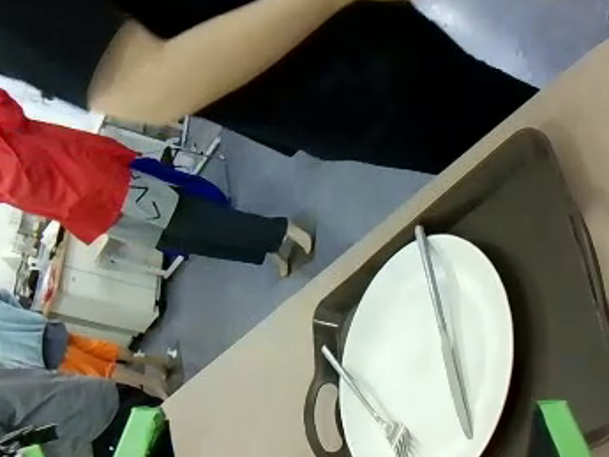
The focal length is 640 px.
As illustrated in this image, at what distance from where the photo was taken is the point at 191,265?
435.5cm

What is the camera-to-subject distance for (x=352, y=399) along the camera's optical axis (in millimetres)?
676

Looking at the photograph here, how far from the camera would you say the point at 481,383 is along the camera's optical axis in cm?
52.7

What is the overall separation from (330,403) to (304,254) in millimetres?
2024

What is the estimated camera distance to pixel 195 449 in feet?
3.616

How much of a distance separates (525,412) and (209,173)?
13.058 ft

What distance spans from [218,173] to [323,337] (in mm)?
3578

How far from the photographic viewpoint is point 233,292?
3.498 meters

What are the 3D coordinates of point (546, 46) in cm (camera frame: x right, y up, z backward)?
(71.3, 55.1, -177.7)

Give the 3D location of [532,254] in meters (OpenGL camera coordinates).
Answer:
(0.197, -0.022, -0.534)

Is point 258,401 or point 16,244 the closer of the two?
point 258,401

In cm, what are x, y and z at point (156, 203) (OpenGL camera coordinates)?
(-61.3, 10.4, -260.9)

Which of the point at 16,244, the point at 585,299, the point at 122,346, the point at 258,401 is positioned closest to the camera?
the point at 585,299

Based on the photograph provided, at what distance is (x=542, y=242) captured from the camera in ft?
1.732

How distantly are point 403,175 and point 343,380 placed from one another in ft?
5.284

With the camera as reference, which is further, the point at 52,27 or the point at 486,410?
the point at 52,27

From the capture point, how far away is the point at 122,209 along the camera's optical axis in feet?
8.539

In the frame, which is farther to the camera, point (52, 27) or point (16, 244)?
point (16, 244)

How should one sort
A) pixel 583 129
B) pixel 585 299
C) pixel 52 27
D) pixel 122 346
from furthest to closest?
pixel 122 346 → pixel 52 27 → pixel 583 129 → pixel 585 299

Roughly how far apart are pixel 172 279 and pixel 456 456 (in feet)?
14.062

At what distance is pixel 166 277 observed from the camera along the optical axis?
478.2cm

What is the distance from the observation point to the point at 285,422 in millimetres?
846

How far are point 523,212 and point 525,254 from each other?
0.042 meters
